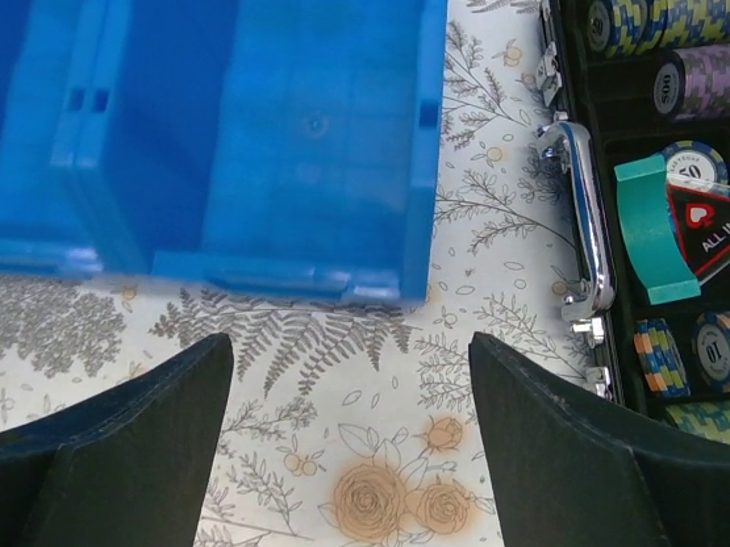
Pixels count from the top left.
The z-distance from the camera to pixel x=646, y=509 is 0.06 m.
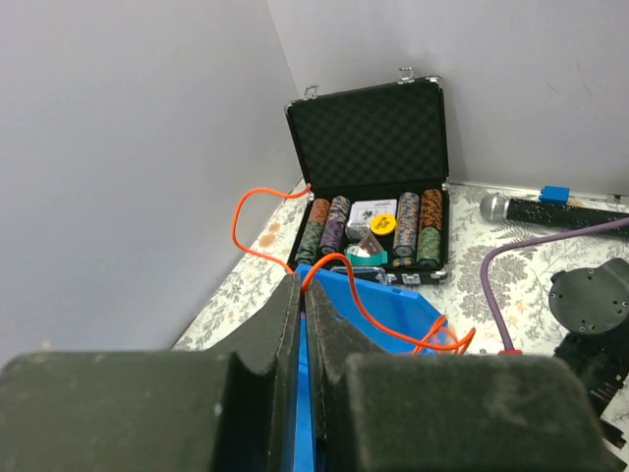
The z-distance from the camera to pixel x=125, y=157 is 0.61 m.
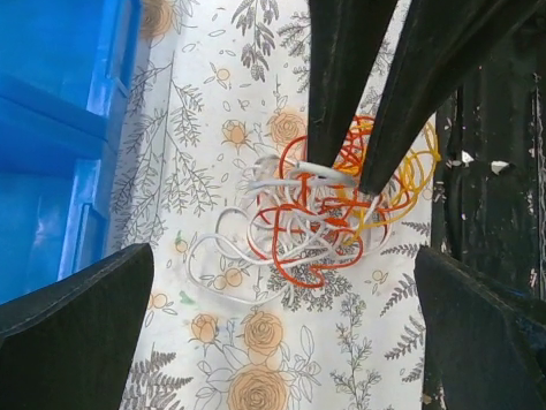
The z-distance from the camera to pixel x=92, y=158 is 0.26 m.
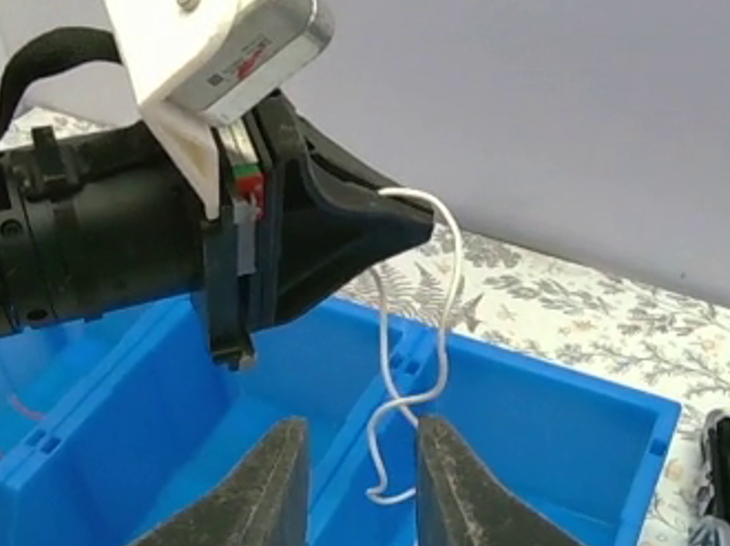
The z-distance from the camera to pixel x=257, y=536 is 0.09 m.
